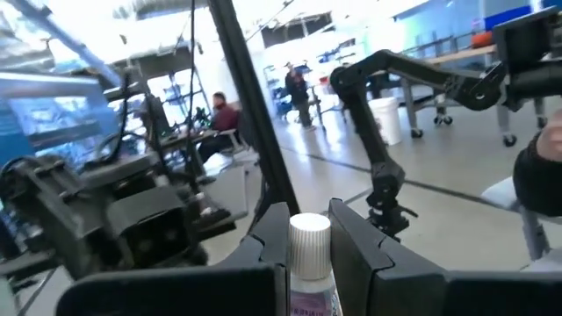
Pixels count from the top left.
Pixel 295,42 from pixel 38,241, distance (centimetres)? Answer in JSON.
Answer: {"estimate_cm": 506.2}
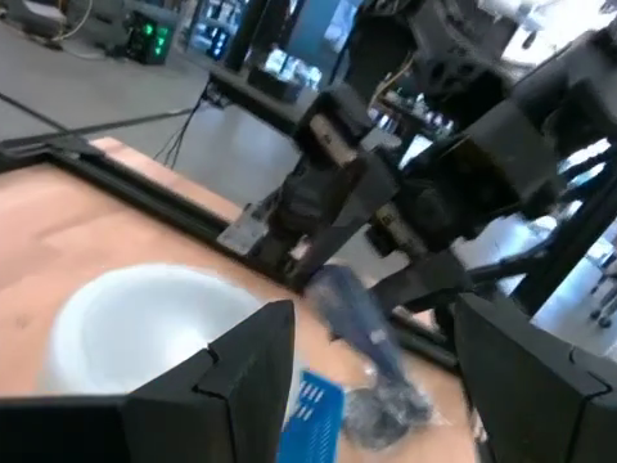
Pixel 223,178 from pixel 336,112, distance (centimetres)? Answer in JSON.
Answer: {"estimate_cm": 274.5}
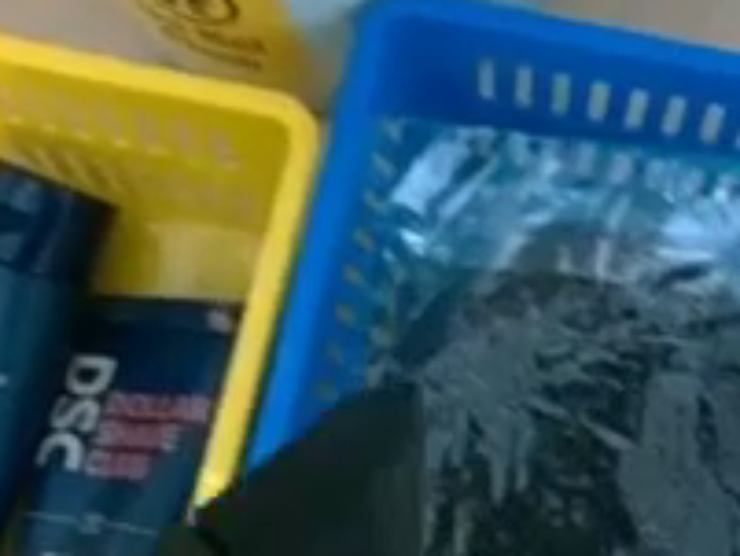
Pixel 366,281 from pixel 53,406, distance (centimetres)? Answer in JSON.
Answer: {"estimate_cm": 7.0}
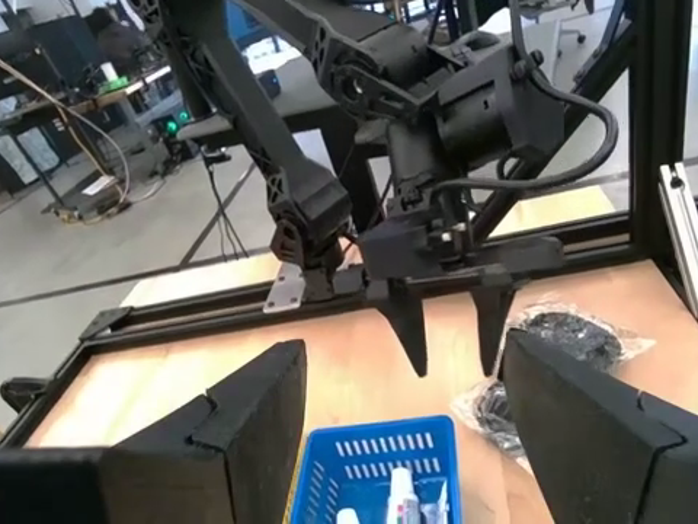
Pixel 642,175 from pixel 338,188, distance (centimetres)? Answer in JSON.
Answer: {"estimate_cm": 30.5}
